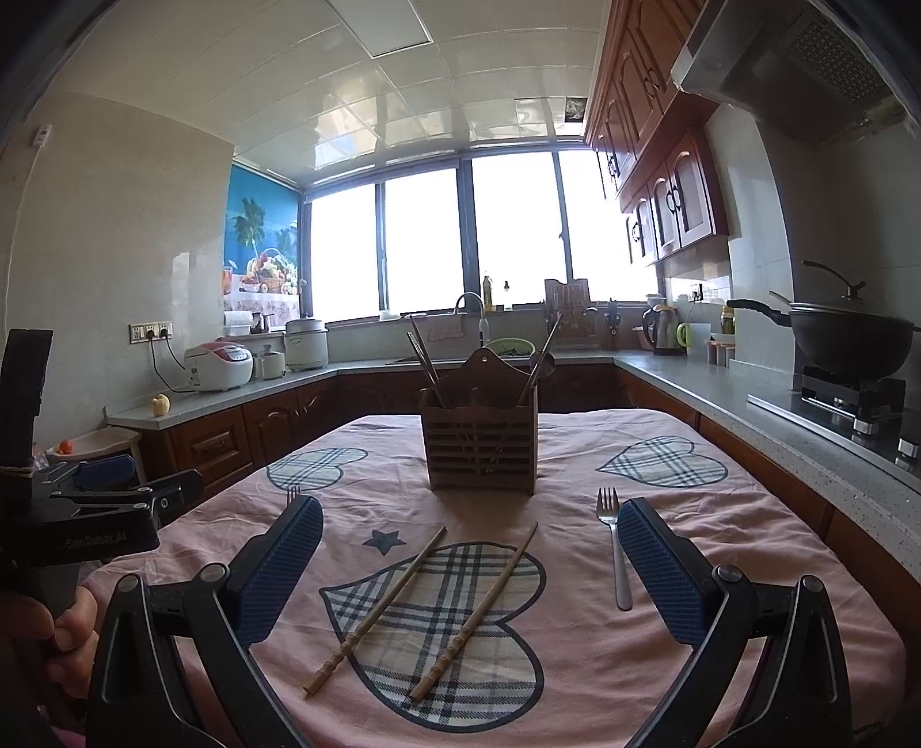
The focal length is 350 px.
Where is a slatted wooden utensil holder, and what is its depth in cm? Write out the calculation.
Position in the image: (481, 442)
Edge pixels: (478, 349), (478, 487)
Size in pixels = 487 - 349 = 138 px
Actual size ≈ 18.9 cm
Depth = focal length · actual size / size in pixels = 350 · 18.9 / 138 = 47.9 cm
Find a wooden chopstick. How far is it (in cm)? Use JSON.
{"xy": [455, 645], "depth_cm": 19.9}
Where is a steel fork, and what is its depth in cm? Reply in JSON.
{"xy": [609, 504], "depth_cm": 37.7}
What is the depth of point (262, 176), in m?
1.872
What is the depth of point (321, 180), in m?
2.335
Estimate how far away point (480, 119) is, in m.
1.716
